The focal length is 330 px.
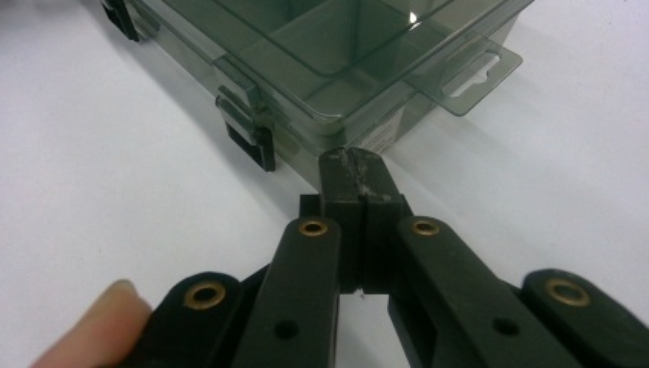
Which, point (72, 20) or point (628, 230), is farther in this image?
point (72, 20)

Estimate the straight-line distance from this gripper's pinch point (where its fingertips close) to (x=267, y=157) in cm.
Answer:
3.8

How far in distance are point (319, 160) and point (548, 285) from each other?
0.06m

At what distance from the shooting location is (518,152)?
14.6 centimetres

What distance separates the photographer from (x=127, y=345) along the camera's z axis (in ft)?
0.17

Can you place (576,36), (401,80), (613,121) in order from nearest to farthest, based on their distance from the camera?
(401,80), (613,121), (576,36)

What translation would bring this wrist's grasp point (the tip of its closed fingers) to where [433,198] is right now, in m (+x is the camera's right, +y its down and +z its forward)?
(0.036, -0.001, 0.022)

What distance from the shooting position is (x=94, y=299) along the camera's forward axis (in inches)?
4.50

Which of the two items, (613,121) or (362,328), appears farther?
(613,121)

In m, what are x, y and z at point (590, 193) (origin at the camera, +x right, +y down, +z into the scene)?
(0.109, 0.004, 0.135)

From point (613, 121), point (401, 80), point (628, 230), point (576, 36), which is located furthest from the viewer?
point (576, 36)

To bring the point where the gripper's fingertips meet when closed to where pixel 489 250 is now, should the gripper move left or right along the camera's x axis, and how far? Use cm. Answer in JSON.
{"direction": "right", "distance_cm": 5.2}

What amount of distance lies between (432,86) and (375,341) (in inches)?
3.48

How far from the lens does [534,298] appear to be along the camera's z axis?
0.06 m

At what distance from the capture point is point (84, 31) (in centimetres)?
19.1

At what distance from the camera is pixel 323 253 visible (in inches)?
2.61

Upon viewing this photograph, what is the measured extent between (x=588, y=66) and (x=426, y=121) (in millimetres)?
99

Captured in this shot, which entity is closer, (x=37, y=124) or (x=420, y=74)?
(x=420, y=74)

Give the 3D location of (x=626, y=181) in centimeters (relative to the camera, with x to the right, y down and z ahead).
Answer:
(12.6, -0.1, 13.7)

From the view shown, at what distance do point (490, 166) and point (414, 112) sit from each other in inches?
1.60

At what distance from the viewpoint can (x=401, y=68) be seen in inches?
4.16

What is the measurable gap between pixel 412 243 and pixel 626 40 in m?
0.21

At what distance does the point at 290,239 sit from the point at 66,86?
0.17 metres

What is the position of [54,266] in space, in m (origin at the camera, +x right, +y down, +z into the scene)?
(-0.098, 0.030, 0.121)

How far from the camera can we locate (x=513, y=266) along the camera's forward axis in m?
0.12

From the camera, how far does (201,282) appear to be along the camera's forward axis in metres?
0.06

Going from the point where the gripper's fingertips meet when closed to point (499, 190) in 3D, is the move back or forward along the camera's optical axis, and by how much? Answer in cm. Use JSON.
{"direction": "forward", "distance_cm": 2.4}
